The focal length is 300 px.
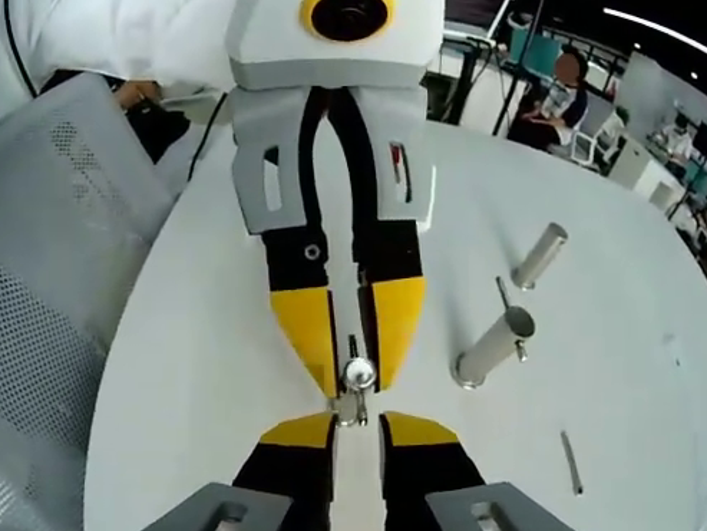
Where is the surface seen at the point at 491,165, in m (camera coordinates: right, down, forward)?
(0.205, -0.149, 0.405)

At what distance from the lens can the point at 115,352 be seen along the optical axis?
0.152 meters

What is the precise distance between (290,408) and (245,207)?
11.2 centimetres

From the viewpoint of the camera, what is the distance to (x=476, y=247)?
0.270 m

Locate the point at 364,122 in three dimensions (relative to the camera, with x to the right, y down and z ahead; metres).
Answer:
(0.005, -0.057, 0.113)

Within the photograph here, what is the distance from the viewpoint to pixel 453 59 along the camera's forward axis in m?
1.458

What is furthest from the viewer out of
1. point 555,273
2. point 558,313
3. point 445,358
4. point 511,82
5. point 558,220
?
point 511,82

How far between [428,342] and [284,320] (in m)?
0.121

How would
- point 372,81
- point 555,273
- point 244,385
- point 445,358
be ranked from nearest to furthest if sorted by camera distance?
point 372,81
point 244,385
point 445,358
point 555,273

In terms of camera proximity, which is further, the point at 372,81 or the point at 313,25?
the point at 372,81

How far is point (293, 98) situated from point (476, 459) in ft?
0.685

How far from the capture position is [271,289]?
10.5 cm

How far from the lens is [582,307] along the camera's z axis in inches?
9.42

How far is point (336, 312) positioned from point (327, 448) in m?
0.125

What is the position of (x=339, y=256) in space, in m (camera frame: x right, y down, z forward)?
(-0.011, -0.007, 0.237)

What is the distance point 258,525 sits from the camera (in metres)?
0.042

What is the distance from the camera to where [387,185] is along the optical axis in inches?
4.47

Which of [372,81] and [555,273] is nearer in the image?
[372,81]

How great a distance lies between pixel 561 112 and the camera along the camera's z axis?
1.559 meters

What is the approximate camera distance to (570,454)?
14.3 cm

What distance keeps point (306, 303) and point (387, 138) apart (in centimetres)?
7.2

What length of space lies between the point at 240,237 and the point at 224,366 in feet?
0.368

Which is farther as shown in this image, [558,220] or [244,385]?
[558,220]
